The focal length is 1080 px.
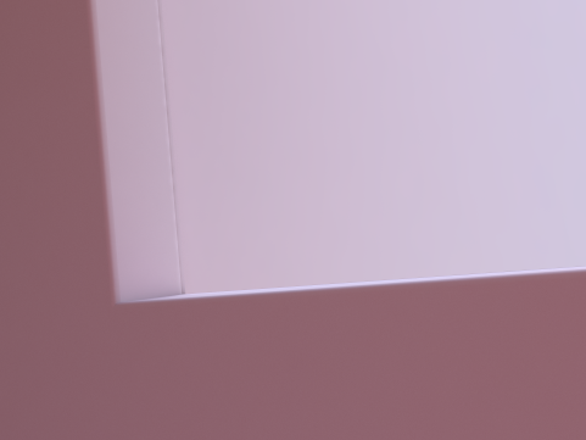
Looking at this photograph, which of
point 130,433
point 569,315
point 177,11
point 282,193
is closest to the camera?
point 569,315

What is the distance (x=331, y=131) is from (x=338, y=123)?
0.04m

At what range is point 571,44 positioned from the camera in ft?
15.7

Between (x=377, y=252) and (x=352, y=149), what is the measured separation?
1.20 ft

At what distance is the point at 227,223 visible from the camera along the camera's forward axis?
10.7ft

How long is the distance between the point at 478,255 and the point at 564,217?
0.65 metres

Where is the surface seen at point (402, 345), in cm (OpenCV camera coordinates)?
(22, 25, 216)

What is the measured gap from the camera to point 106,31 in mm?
2902

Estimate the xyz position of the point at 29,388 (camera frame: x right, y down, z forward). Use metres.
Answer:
(-0.78, 0.50, 3.14)

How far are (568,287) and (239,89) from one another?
166cm

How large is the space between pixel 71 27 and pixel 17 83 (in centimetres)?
31

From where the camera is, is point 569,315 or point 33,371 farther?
point 33,371

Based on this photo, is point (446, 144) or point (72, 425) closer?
point (72, 425)

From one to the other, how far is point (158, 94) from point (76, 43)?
0.87ft

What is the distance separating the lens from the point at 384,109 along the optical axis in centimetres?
383

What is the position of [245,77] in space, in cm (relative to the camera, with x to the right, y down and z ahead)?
(-15, -44, 336)

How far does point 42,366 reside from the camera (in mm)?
3088

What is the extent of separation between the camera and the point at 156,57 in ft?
9.89

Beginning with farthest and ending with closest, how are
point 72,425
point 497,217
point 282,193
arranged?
1. point 497,217
2. point 282,193
3. point 72,425

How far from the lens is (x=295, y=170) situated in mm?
3478

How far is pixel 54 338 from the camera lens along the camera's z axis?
304 cm

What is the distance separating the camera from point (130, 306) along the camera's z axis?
9.13ft

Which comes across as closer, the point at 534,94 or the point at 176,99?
the point at 176,99
